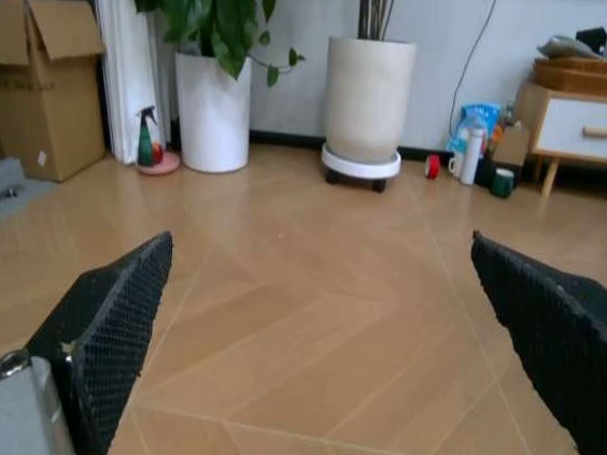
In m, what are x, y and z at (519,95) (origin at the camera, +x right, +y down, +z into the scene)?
(1.170, -0.538, 1.965)

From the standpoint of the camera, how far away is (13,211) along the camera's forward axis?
4.188 feet

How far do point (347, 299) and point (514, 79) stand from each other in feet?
5.214

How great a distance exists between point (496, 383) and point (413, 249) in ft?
1.707

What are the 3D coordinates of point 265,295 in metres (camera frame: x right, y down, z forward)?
(-0.112, 0.149, 1.018)

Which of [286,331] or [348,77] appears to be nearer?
[286,331]

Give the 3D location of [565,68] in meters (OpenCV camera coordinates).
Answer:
(1.220, -0.556, 1.700)

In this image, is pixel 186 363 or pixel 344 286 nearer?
pixel 186 363

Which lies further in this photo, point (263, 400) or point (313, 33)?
point (313, 33)

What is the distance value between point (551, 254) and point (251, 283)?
1.141 metres

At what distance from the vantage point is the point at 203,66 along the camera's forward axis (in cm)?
158.0

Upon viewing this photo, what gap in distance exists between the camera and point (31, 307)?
886 millimetres

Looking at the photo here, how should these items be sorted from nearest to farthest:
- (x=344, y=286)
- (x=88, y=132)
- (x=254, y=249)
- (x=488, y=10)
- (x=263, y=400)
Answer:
1. (x=263, y=400)
2. (x=344, y=286)
3. (x=254, y=249)
4. (x=88, y=132)
5. (x=488, y=10)

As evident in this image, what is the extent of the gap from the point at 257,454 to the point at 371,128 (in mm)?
1221

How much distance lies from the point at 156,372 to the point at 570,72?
194.9cm

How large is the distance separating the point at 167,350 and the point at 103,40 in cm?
134.0

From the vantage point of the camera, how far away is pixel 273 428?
688 mm

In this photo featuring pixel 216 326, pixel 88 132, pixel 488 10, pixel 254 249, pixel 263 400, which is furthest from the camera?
pixel 488 10

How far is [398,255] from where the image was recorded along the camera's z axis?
4.150 feet

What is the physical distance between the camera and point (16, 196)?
1.364 m

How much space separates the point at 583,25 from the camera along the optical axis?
187.3cm

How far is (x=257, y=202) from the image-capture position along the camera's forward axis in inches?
59.95

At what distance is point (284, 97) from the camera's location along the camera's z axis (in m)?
2.144
